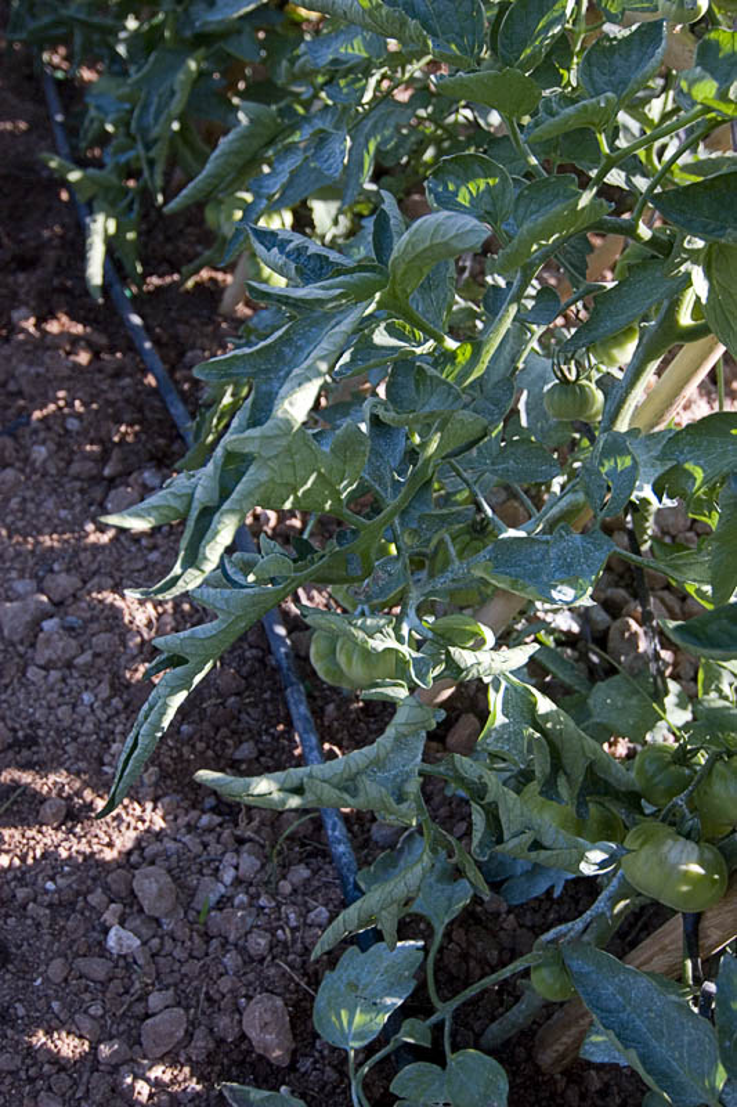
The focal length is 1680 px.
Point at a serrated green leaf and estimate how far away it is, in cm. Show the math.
Pixel: (346, 774)
Edge pixels: (199, 782), (421, 757)
Apparent size = √((421 - 199)² + (782 - 757)²) = 223 px
Physical size ≈ 12.7 cm
Depth = focal length · physical size / apparent size = 1680 · 12.7 / 223 = 95.7 cm
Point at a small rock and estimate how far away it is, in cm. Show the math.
Pixel: (268, 1028)
Edge pixels: (257, 995), (282, 1067)
Apparent size = √((282 - 257)² + (1067 - 995)²) = 76 px
Physical size ≈ 5.6 cm
Depth = focal length · physical size / apparent size = 1680 · 5.6 / 76 = 123.8 cm
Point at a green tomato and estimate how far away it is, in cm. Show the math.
Pixel: (674, 868)
Edge pixels: (624, 843), (723, 893)
Apparent size = √((723 - 624)² + (893 - 843)²) = 111 px
Physical size ≈ 6.9 cm
Depth = focal length · physical size / apparent size = 1680 · 6.9 / 111 = 104.4 cm
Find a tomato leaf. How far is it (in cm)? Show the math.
Pixel: (364, 992)
Edge pixels: (321, 1037), (412, 943)
Apparent size = √((412 - 321)² + (1037 - 943)²) = 131 px
Physical size ≈ 8.7 cm
Depth = focal length · physical size / apparent size = 1680 · 8.7 / 131 = 111.6 cm
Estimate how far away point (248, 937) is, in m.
1.30
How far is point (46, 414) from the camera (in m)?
1.73
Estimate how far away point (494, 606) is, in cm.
122.8
